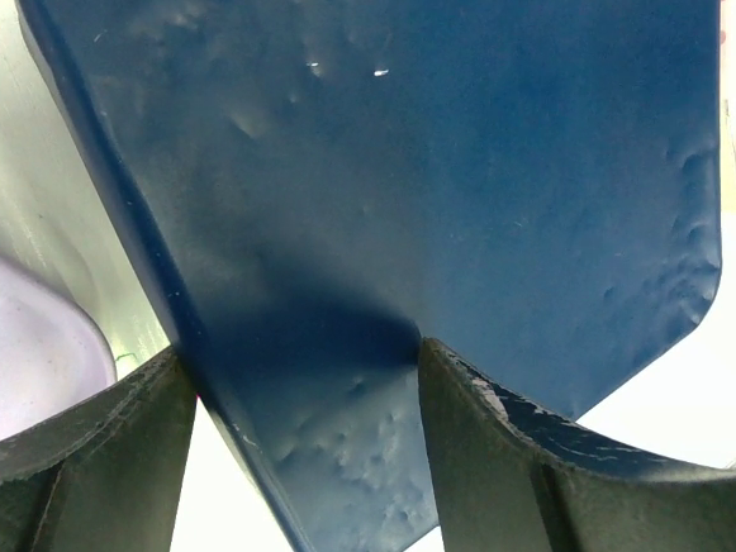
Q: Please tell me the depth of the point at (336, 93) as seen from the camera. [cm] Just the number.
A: 11.4
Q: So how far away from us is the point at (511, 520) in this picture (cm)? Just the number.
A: 8.2
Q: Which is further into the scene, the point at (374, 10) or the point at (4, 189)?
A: point at (4, 189)
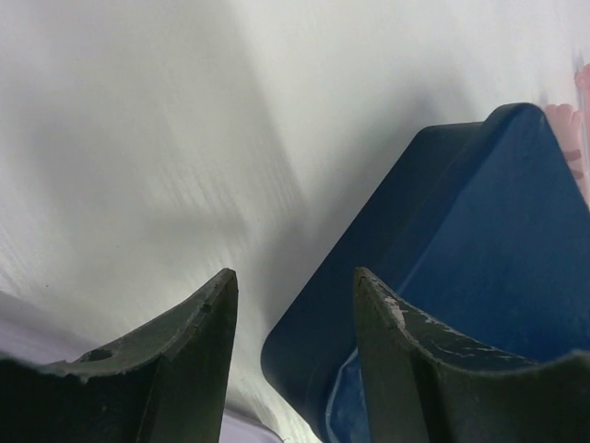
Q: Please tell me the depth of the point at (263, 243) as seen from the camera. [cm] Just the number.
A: 19.4
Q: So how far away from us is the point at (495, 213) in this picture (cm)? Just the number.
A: 17.9
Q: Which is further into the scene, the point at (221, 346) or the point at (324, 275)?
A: point at (324, 275)
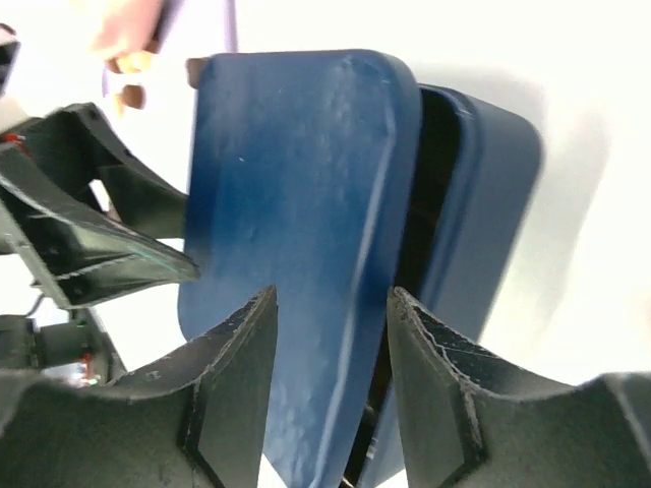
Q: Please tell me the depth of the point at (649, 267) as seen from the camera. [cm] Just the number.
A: 15.6
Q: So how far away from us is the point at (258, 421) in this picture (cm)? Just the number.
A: 10.6
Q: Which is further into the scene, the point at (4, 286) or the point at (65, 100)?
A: point at (4, 286)
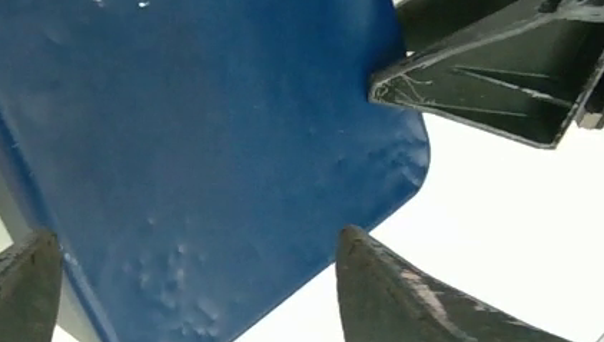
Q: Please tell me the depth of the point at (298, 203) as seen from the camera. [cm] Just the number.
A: 25.5
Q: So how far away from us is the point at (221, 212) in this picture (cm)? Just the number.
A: 23.0
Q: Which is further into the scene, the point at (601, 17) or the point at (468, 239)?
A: point at (468, 239)
